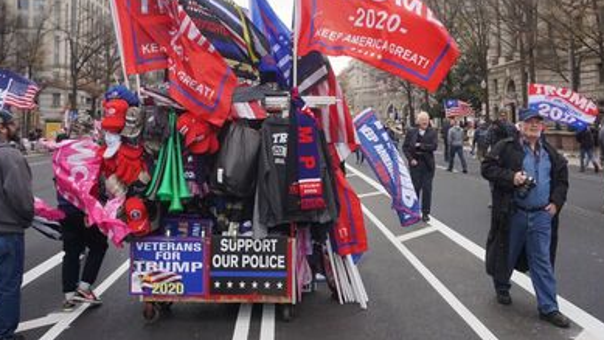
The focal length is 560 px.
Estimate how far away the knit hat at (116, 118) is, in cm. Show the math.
Edge pixels: (115, 98), (115, 133)
True size ≈ 32.0 cm
Apparent size = 133 − 98 = 35 px
Distance = focal length × true size ÷ apparent size = 560 × 32.0 ÷ 35 = 512.0 cm
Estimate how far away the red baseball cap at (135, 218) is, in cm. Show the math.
Edge pixels: (131, 196), (141, 235)
True size ≈ 36.9 cm
Apparent size = √((141 − 131)² + (235 − 196)²) = 40 px
Distance = focal length × true size ÷ apparent size = 560 × 36.9 ÷ 40 = 516.6 cm
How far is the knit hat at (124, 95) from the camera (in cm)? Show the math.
Edge pixels: (105, 92), (140, 100)
True size ≈ 33.5 cm
Apparent size = √((140 − 105)² + (100 − 92)²) = 36 px
Distance = focal length × true size ÷ apparent size = 560 × 33.5 ÷ 36 = 521.1 cm
